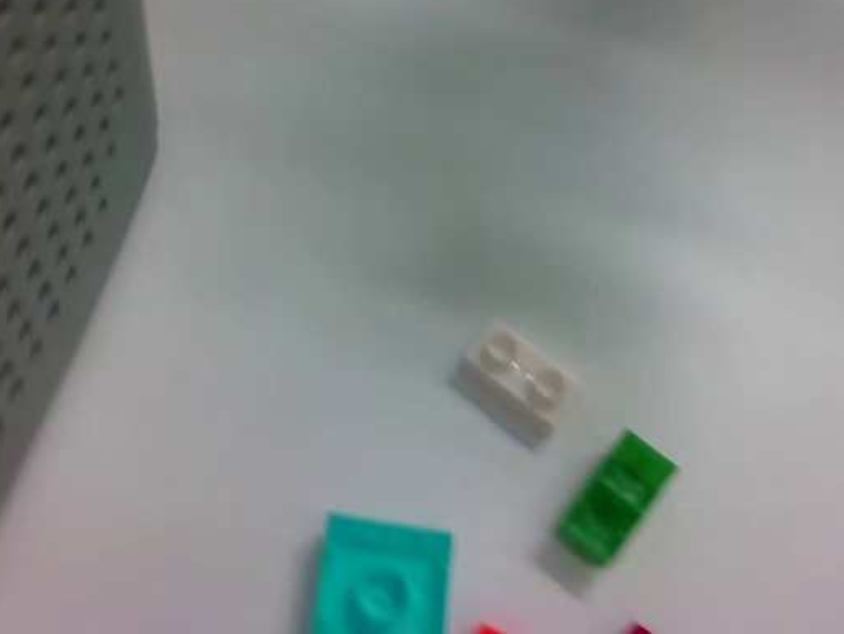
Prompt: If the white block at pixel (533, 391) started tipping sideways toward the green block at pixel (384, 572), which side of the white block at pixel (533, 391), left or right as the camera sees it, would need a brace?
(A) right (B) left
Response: (B)

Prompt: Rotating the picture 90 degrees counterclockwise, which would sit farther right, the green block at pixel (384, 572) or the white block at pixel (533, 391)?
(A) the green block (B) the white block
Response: (A)

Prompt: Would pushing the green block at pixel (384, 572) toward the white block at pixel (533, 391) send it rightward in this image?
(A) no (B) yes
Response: (B)

